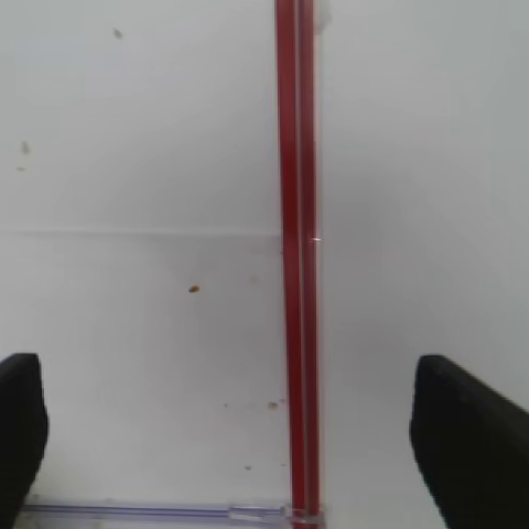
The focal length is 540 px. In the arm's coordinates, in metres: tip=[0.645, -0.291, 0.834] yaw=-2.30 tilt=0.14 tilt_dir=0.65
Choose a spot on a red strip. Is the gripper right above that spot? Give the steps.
Red strip: pixel (294, 313)
Going straight down, the gripper lands at: (254, 284)
Gap right in the picture ≈ 0.014 m
Gap up in the picture ≈ -0.011 m
Picture right, in the arm's axes = (cos(yaw), sin(yaw)) = (cos(-2.30), sin(-2.30)) = (-0.666, -0.746)
Picture up, in the arm's axes = (-sin(yaw), cos(yaw)) = (0.746, -0.666)
Move = gap right × picture right + gap up × picture up = 0.014 × (-0.666, -0.746) + (-0.011) × (0.746, -0.666) = (-0.018, -0.003) m
Target = tip + move = (0.645, -0.291) + (-0.018, -0.003) = (0.627, -0.294) m
Distance to move = √((-0.018)² + (-0.003)²) = 0.018 m
Lined up (within 0.02 m)? 0.018 < 0.02, so yes
